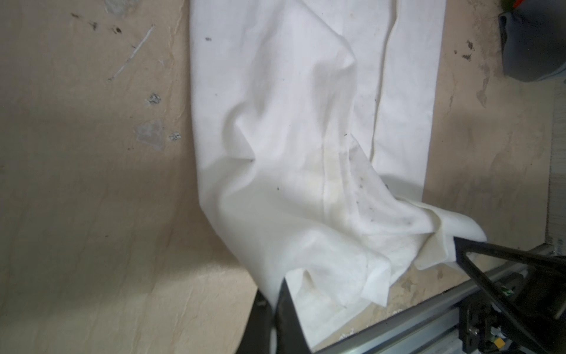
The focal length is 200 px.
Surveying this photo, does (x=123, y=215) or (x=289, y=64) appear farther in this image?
(x=289, y=64)

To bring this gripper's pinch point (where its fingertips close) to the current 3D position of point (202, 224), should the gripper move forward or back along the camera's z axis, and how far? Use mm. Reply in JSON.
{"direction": "forward", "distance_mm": 40}

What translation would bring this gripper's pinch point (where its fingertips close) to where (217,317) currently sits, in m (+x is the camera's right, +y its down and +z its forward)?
(-0.038, 0.046, 0.047)

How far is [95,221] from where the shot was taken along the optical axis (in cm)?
11.1

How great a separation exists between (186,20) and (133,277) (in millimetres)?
152

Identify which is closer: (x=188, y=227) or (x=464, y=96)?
(x=188, y=227)

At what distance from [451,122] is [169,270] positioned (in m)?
0.343

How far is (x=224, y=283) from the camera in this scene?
0.142 m

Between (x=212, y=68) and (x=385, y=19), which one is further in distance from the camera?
(x=385, y=19)

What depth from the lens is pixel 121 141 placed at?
11.4cm

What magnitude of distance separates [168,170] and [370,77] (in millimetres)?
190

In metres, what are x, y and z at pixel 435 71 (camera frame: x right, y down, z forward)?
(0.195, -0.110, 0.234)

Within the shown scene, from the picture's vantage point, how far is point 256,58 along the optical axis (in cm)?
13.5

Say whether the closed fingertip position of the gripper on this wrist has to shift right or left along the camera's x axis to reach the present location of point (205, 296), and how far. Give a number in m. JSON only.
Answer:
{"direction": "left", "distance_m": 0.045}

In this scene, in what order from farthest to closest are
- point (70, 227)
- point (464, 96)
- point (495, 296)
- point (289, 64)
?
point (464, 96) → point (495, 296) → point (289, 64) → point (70, 227)

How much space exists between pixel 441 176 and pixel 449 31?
6.58 inches

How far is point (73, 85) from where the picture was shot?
10.5 cm

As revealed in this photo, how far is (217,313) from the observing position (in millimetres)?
141

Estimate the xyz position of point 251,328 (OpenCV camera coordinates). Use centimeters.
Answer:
(-0.7, 4.8, 6.4)

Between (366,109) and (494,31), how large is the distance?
0.957ft

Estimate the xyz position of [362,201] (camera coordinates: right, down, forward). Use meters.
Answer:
(0.077, 0.024, 0.167)

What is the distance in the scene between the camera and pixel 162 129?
0.401 feet

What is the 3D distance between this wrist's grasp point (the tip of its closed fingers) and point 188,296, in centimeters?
7.3

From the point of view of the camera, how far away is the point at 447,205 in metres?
0.258

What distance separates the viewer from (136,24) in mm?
115

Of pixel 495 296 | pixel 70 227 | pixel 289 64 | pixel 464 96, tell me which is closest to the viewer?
pixel 70 227
